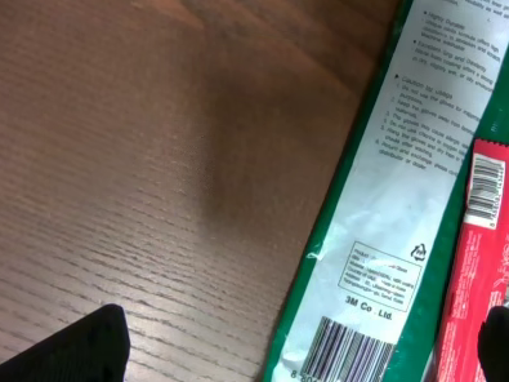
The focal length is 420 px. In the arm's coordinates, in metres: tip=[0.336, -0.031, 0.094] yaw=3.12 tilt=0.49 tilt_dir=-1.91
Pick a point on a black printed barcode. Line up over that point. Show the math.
Black printed barcode: at (347, 359)
Where the gripper would land: (263, 253)
Error right in the image ≈ 0.038 m
Error up in the image ≈ -0.047 m
Image right, in the arm's axes = (cos(yaw), sin(yaw)) = (cos(3.12), sin(3.12)) = (-1.000, 0.022)
Image up, in the arm's axes = (-sin(yaw), cos(yaw)) = (-0.022, -1.000)
Move = error right * image right + error up * image up = 0.038 * (-1.000, 0.022) + (-0.047) * (-0.022, -1.000) = (-0.037, 0.048) m
Target = tip + move = (0.336, -0.031) + (-0.037, 0.048) = (0.299, 0.017) m
Distance to move = sqrt((-0.037)^2 + 0.048^2) = 0.061 m
Lined up before the move (within 0.02 m)? 0.061 >= 0.02, so no
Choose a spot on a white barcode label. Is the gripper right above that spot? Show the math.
White barcode label: at (487, 168)
Where the gripper would land: (263, 253)
Error right in the image ≈ 0.103 m
Error up in the image ≈ 0.040 m
Image right, in the arm's axes = (cos(yaw), sin(yaw)) = (cos(3.12), sin(3.12)) = (-1.000, 0.022)
Image up, in the arm's axes = (-sin(yaw), cos(yaw)) = (-0.022, -1.000)
Move = error right * image right + error up * image up = 0.103 * (-1.000, 0.022) + 0.040 * (-0.022, -1.000) = (-0.104, -0.038) m
Target = tip + move = (0.336, -0.031) + (-0.104, -0.038) = (0.232, -0.069) m
Distance to move = sqrt((-0.104)^2 + (-0.038)^2) = 0.111 m
Lined up (within 0.02 m)? 0.111 >= 0.02, so no
